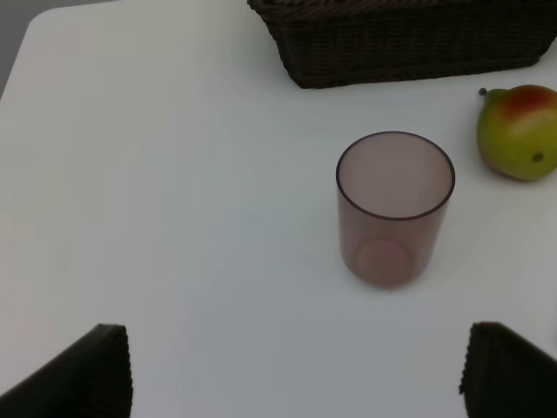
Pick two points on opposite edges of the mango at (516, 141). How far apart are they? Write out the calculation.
Real size ≈ 6.4 cm
Edges: (516, 87), (516, 178)
Size in the image = 178 − 87 = 91 px
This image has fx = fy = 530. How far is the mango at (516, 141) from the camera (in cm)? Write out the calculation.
Distance = focal length × real size ÷ size in the image = 530 × 6.4 ÷ 91 = 37.3 cm
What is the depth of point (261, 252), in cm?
38.1
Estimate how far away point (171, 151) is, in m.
0.448
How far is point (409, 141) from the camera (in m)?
0.307
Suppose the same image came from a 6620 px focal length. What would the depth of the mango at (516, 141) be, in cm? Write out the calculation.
Distance = focal length × real size ÷ size in the image = 6620 × 6.4 ÷ 91 = 465.6 cm
